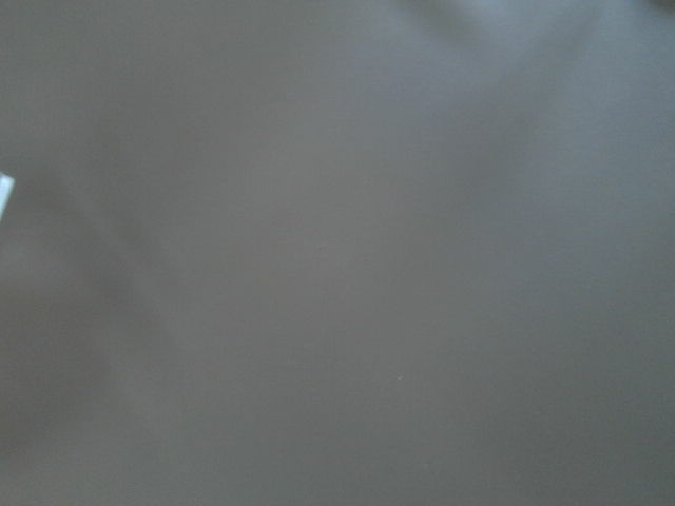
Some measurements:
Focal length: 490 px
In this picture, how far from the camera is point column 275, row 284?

321 millimetres

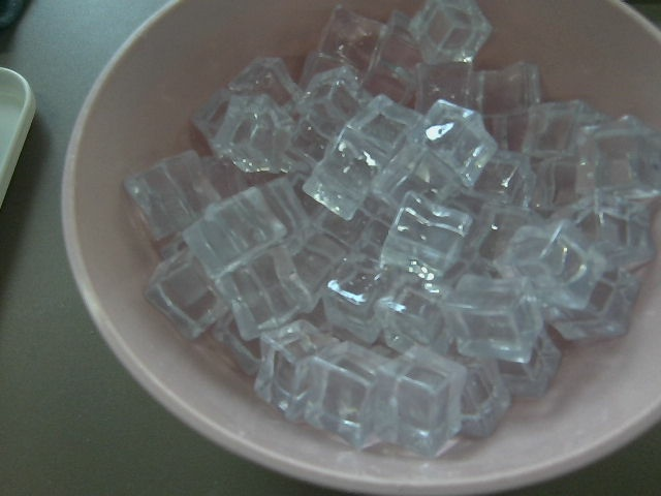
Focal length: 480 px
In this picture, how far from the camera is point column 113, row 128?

164 millimetres

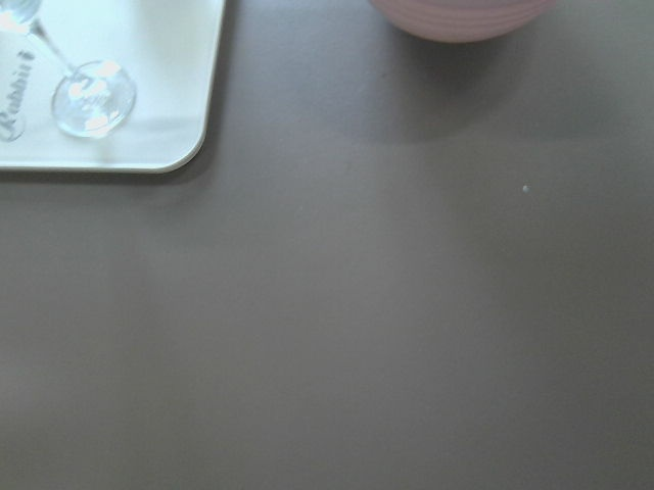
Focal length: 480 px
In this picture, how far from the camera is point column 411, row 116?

357 millimetres

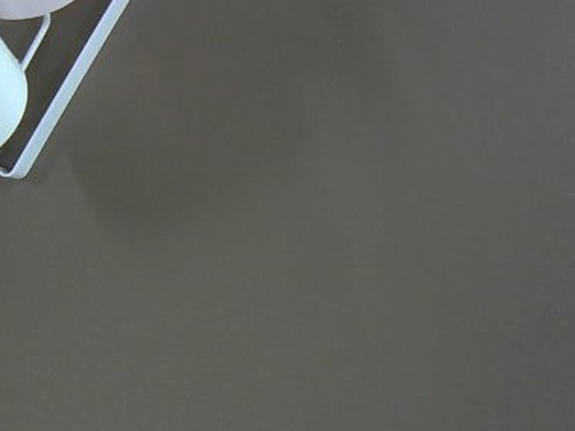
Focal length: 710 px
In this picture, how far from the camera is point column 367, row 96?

375 millimetres

